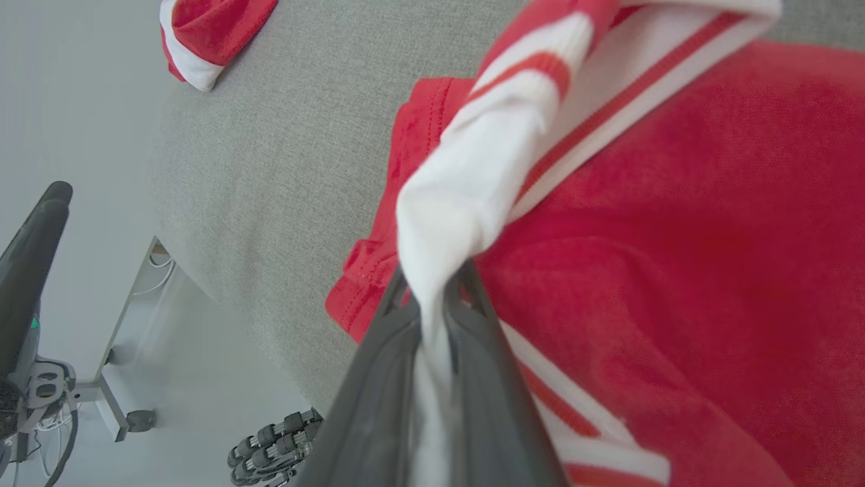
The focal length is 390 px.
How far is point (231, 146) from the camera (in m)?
0.314
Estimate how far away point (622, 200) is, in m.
0.122
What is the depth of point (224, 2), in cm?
29.1
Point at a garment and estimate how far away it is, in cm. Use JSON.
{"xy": [217, 3], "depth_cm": 29.9}
